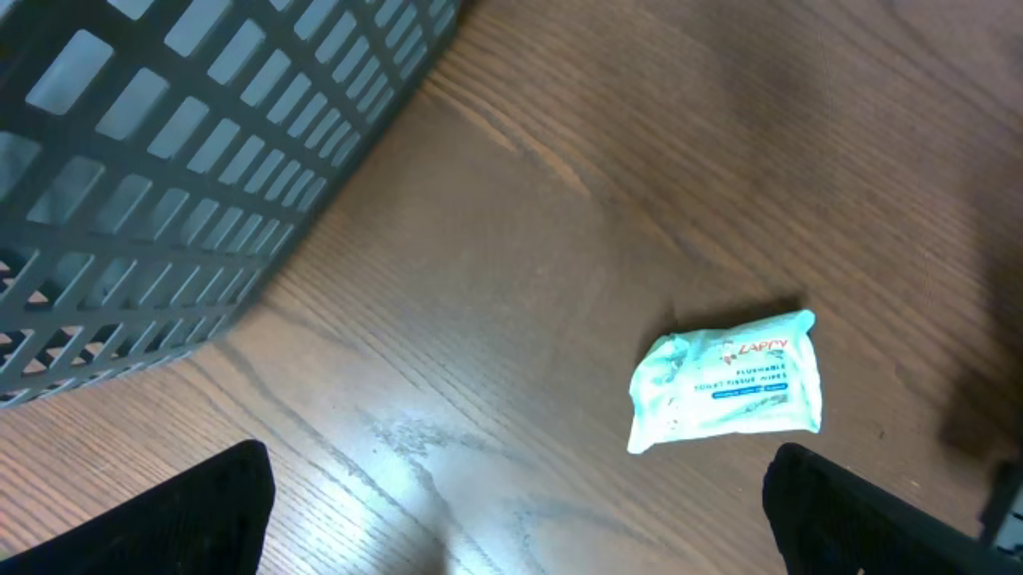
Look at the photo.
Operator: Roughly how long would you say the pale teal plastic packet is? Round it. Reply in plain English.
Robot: Around 0.12 m, longest side.
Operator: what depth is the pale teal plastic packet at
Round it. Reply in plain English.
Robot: Around 0.34 m.
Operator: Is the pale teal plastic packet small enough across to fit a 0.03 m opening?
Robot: Nope
